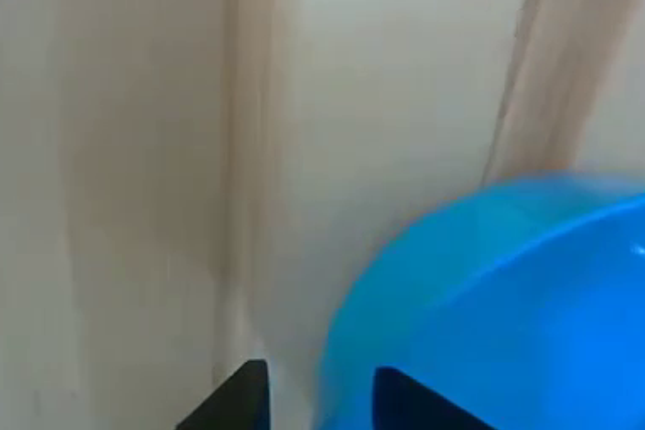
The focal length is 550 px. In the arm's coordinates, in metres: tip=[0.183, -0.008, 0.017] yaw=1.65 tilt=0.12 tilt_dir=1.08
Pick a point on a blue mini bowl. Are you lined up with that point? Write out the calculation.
Blue mini bowl: at (596, 307)
Where the gripper would land: (320, 359)
Gap right in the image: about 0.069 m
Gap up in the image: about 0.006 m
Image right, in the arm's axes = (cos(yaw), sin(yaw)) = (cos(1.65), sin(1.65)) = (-0.079, 0.997)
Image up, in the arm's axes = (-sin(yaw), cos(yaw)) = (-0.997, -0.079)
Move = gap right * image right + gap up * image up = 0.069 * (-0.079, 0.997) + 0.006 * (-0.997, -0.079) = (-0.011, 0.068) m
Target = tip + move = (0.183, -0.008) + (-0.011, 0.068) = (0.172, 0.060) m
Length of the move = sqrt((-0.011)^2 + 0.068^2) = 0.069 m
Lined up (within 0.02 m)? 0.069 >= 0.02, so no
